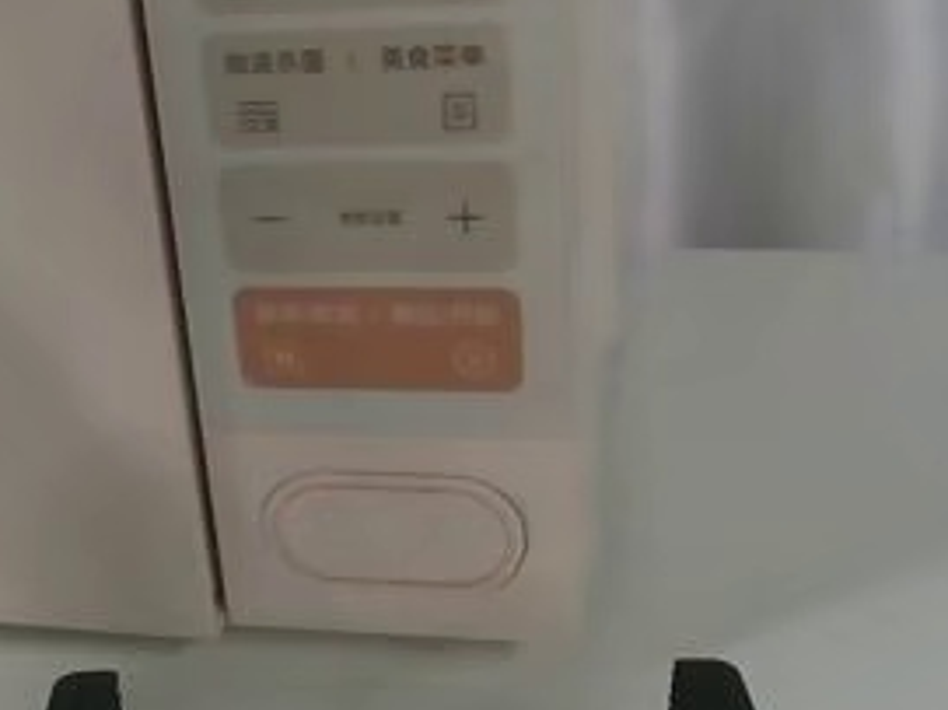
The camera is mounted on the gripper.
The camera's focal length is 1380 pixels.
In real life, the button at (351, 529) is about 5 cm long.
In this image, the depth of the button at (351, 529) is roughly 30 cm.
